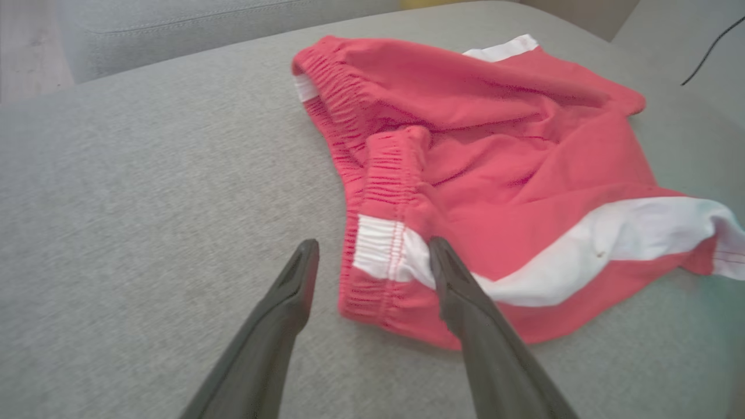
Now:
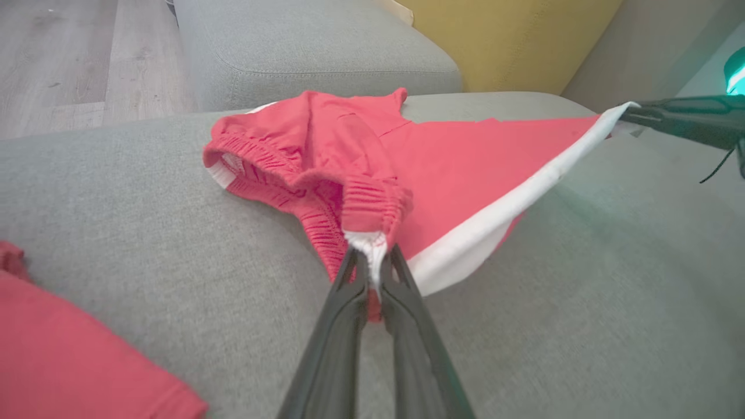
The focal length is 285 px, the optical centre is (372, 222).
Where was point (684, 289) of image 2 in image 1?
hidden
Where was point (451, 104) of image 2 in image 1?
[362, 28]
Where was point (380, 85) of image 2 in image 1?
[290, 21]
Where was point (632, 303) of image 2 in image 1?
hidden
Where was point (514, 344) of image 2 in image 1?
[417, 376]
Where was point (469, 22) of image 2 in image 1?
out of view
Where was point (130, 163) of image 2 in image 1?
out of view
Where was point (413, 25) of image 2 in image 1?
out of view
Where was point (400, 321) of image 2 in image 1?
on the gripper
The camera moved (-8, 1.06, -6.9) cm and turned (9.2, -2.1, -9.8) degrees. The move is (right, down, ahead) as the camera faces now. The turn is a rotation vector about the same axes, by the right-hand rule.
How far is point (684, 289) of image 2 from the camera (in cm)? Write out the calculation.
Match in image 1: hidden, so can't triangulate
Estimated depth ≈ 25.7 cm
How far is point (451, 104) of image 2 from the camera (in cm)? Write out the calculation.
Match in image 1: (362, 28)
Lens distortion: small
Without the rotation = (362, 28) rotated by (-9.2, 2.1, 9.8) degrees = (399, 90)
Shift in x = 399 - 451 = -52 px
Pixels from centre = 399 - 372 = 27 px
Depth = (focal length · move right - pixels from centre · move ahead) / shift = (285 · (-8) - 27 · (-6.9)) / (-52) = (-2280 - (-186.3)) / (-52) = -2093.7 / (-52) = 40.3 cm
